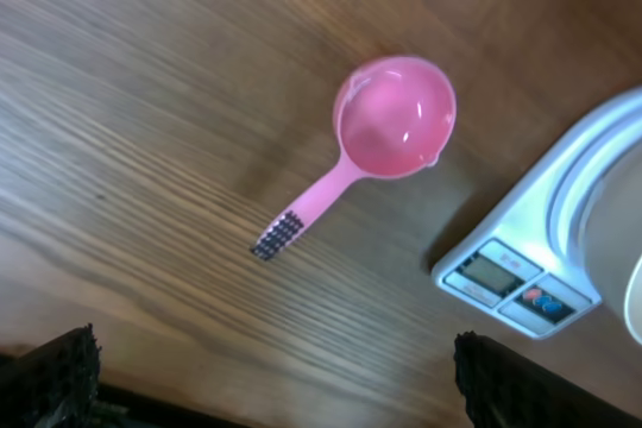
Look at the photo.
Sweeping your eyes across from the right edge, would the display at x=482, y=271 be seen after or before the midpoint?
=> before
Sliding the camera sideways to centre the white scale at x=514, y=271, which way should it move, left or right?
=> right
